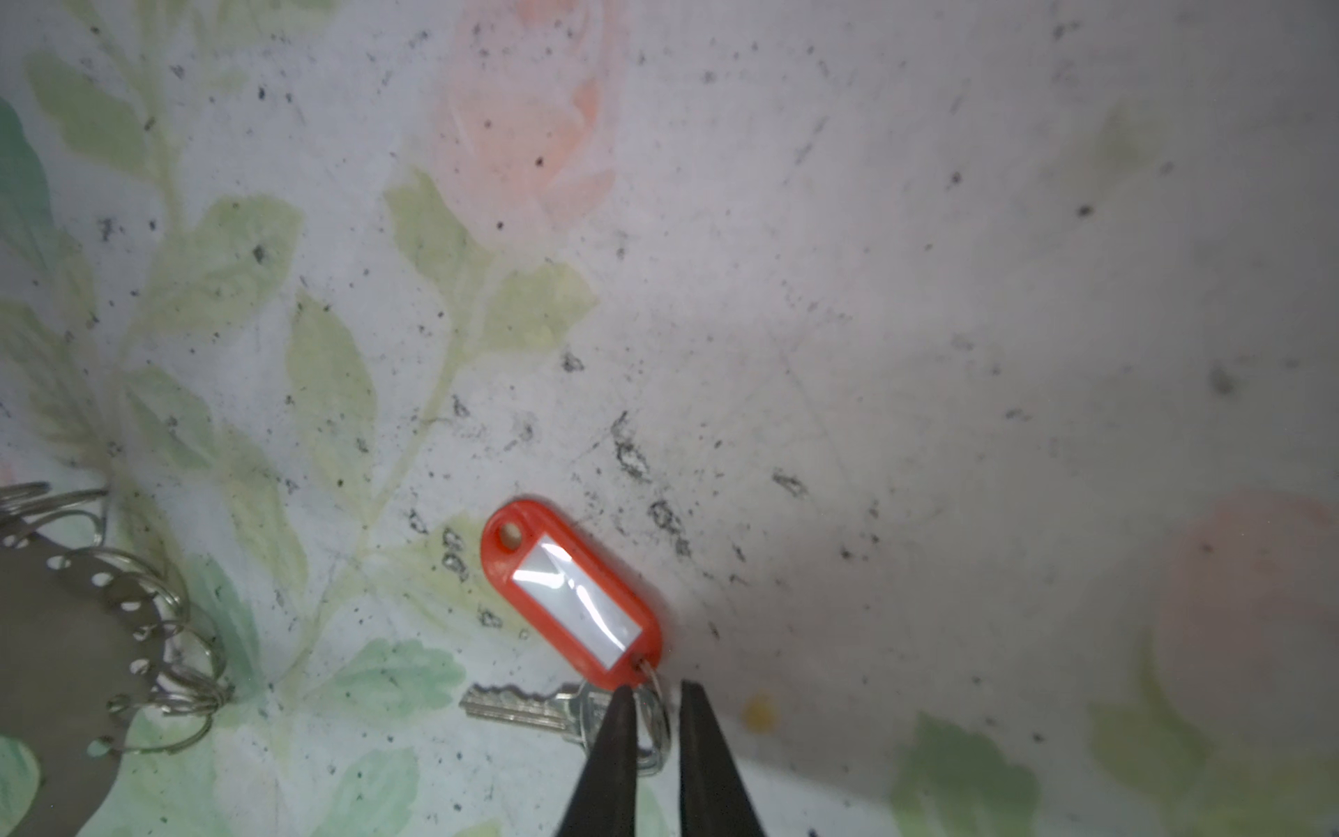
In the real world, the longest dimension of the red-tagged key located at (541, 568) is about 47 mm.
